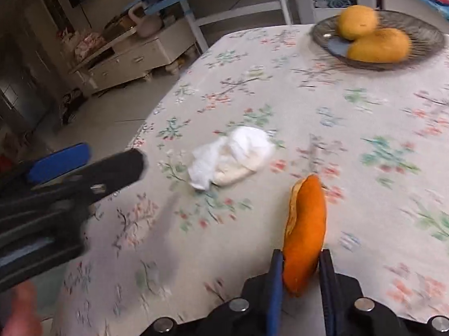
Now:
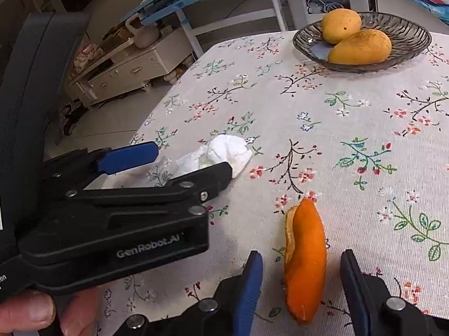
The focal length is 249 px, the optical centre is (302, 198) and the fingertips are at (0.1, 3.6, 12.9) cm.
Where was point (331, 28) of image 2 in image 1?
[348, 24]
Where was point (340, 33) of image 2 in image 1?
[358, 30]
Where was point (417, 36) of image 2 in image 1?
[433, 38]
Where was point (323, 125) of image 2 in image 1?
[345, 122]
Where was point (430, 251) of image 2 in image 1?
out of view
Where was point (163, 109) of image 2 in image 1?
[173, 98]
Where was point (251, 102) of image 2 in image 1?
[268, 95]
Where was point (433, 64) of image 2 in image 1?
out of view
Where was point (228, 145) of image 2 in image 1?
[250, 137]
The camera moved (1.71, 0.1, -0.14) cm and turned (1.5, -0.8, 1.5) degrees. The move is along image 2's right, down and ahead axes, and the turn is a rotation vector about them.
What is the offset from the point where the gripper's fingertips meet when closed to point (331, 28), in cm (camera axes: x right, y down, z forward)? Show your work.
In image 1: (348, 24)
Lens distortion: too large to triangulate
Depth: about 22.7 cm
Right of the camera: about 3.2 cm
Down from the camera: about -18.8 cm
From the fingertips = (right, down, depth) - fingertips = (3.2, -18.8, 22.7) - (0.1, 3.6, 12.9) = (3.1, -22.4, 9.8) cm
Would the fingertips close on that exact spot? no
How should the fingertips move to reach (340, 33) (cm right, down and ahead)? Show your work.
In image 1: (358, 30)
Lens distortion: too large to triangulate
Depth: about 22.3 cm
Right of the camera: about 4.2 cm
Down from the camera: about -17.8 cm
From the fingertips = (right, down, depth) - fingertips = (4.2, -17.8, 22.3) - (0.1, 3.6, 12.9) = (4.1, -21.4, 9.4) cm
Would the fingertips close on that exact spot? no
